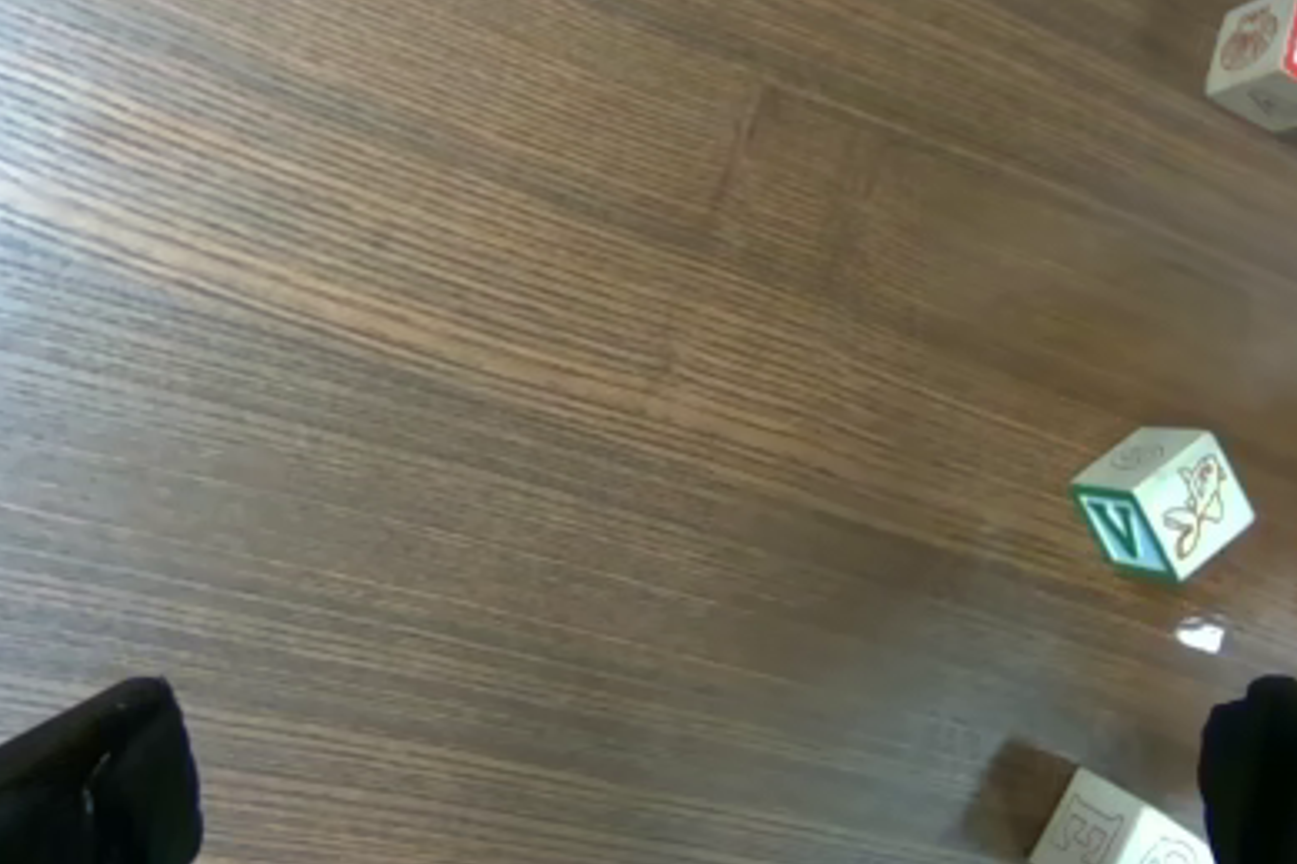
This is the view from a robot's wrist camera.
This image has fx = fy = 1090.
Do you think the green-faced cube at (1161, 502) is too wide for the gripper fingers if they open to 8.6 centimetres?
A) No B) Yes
A) No
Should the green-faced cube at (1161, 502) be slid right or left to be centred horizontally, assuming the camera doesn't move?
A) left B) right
A) left
